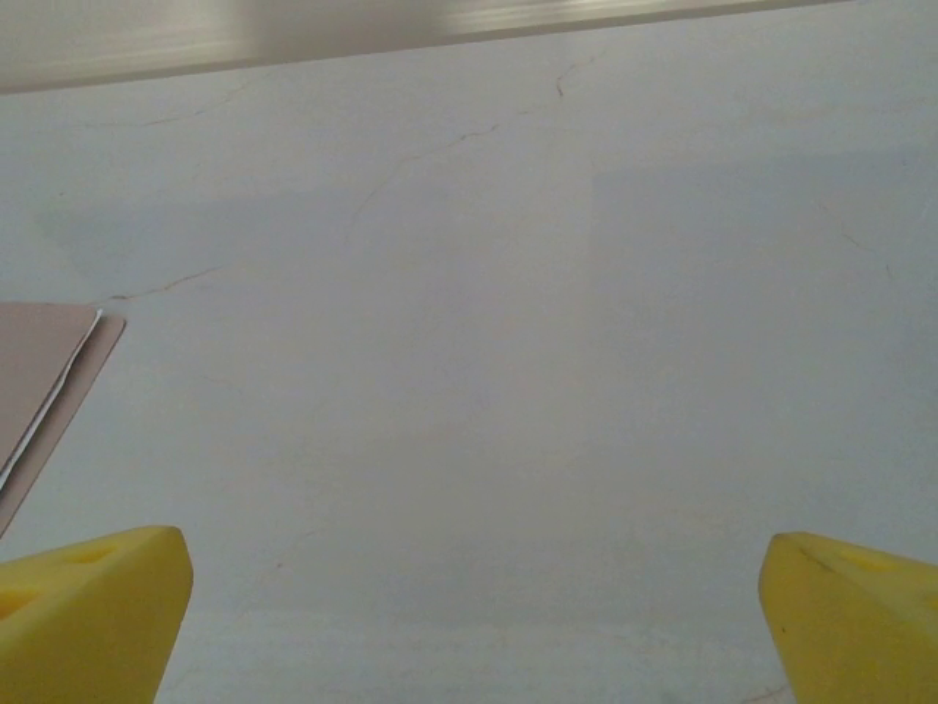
How close are the fingertips to the pinkish-tan folder near column 56, row 348, distance-wise? Report lengths in cm.
=> 23.5
